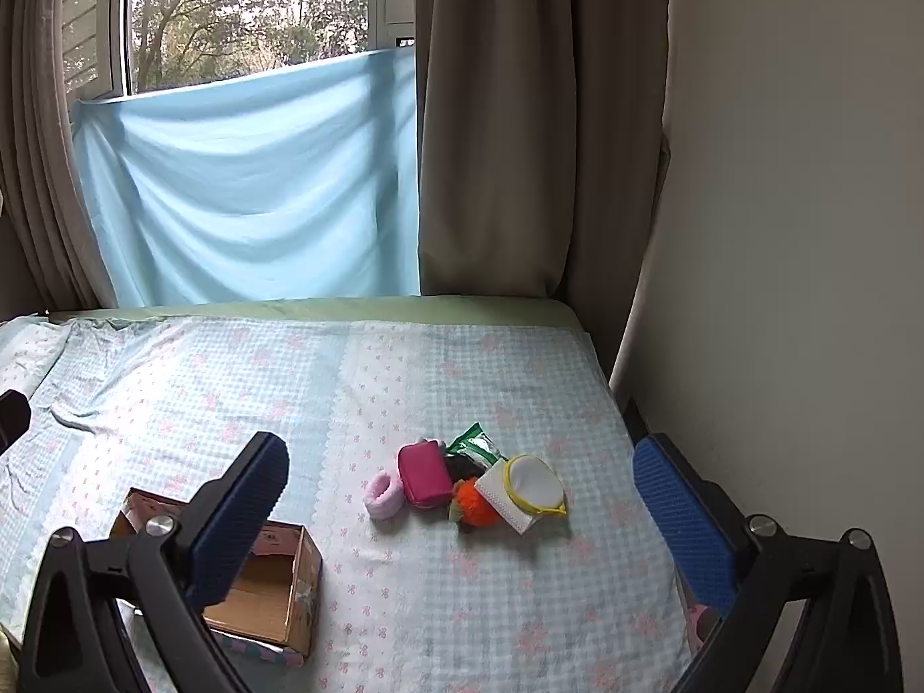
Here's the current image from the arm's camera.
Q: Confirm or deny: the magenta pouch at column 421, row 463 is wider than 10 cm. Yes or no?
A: no
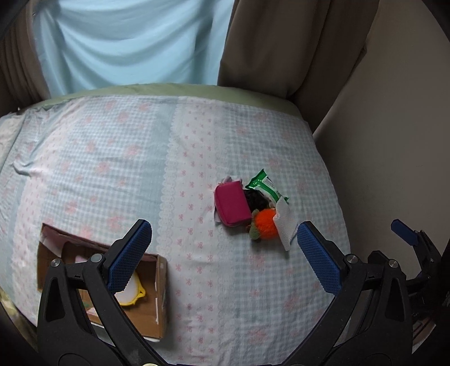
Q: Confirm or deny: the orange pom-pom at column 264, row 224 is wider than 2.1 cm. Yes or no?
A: yes
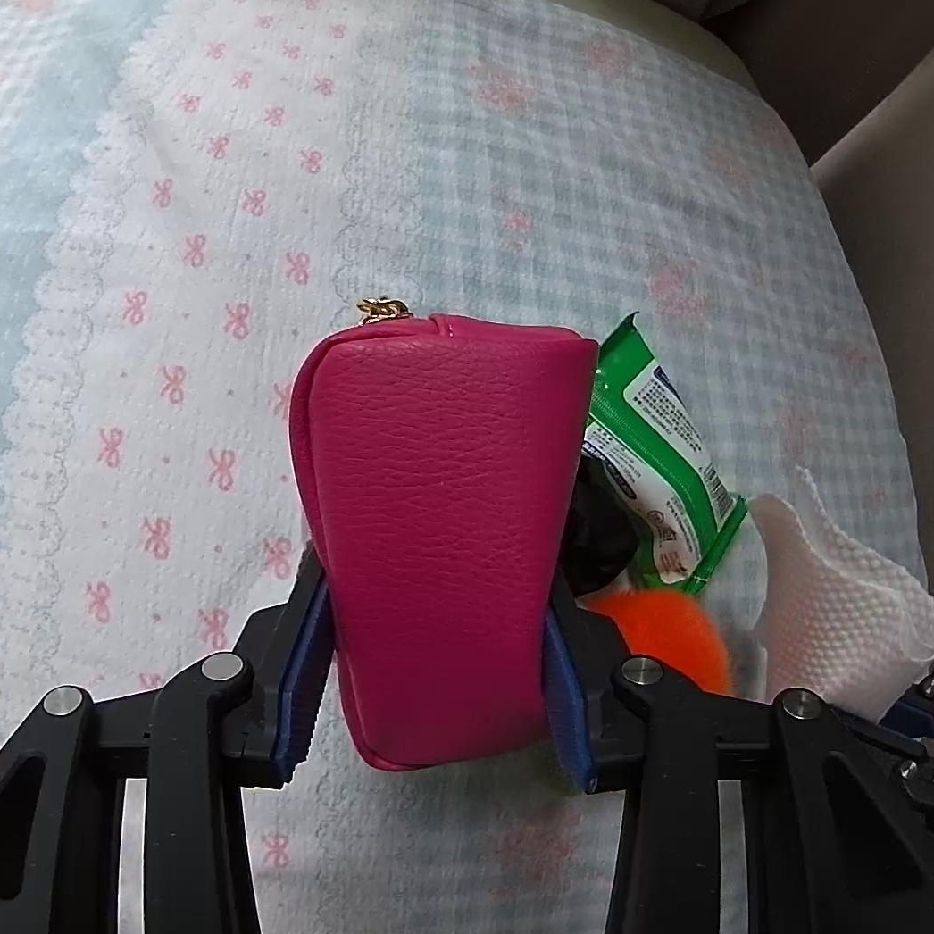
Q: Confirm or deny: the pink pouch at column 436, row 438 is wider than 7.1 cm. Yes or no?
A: no
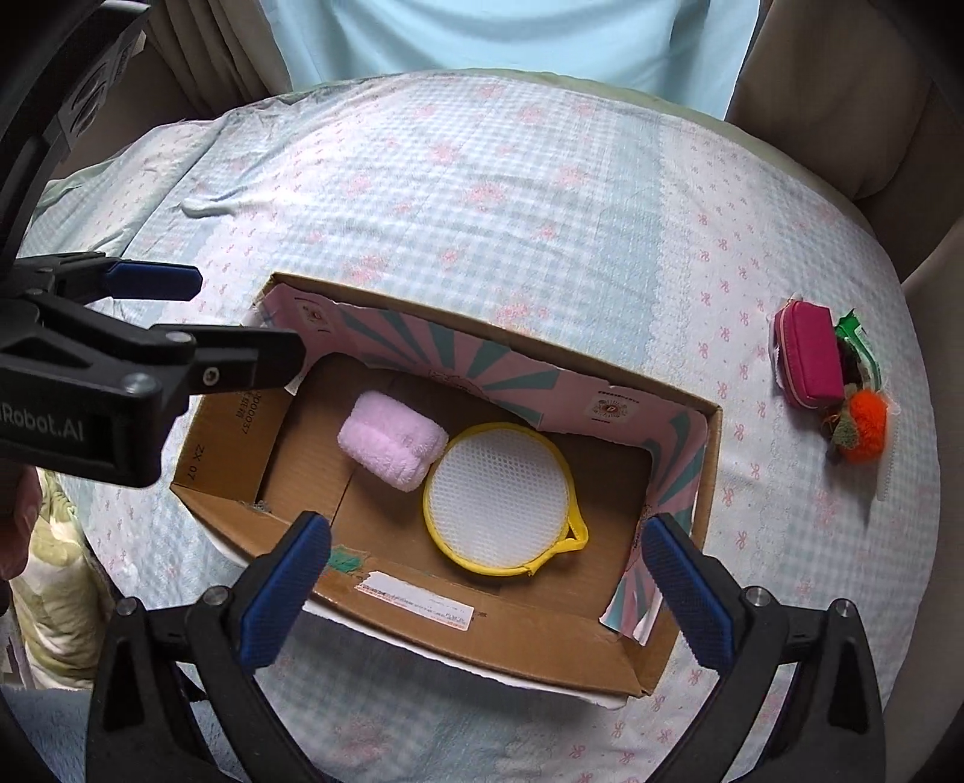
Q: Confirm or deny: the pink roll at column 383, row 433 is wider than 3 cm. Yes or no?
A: yes
